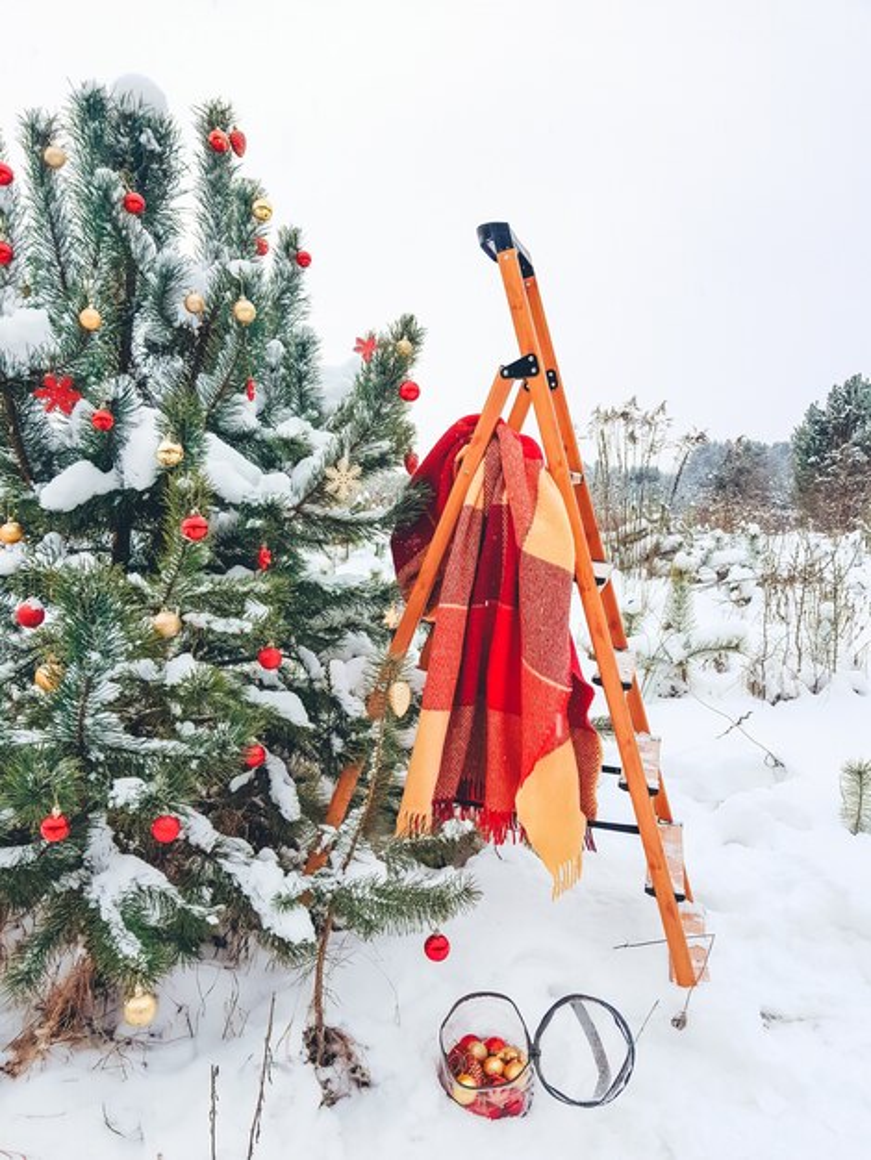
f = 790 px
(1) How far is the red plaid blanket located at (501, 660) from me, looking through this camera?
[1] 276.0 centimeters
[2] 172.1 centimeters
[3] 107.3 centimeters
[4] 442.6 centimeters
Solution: 2
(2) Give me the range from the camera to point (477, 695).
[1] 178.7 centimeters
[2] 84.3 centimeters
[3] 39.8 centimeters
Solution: 1
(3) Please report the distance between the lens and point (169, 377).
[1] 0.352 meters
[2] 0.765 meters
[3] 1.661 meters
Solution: 3
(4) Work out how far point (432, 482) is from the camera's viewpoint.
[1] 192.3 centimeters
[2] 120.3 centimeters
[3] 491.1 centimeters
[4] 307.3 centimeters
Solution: 1
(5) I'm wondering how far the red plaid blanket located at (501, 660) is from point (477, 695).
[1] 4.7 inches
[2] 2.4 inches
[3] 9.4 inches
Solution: 1
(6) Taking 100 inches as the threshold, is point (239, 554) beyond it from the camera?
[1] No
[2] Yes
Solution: 1
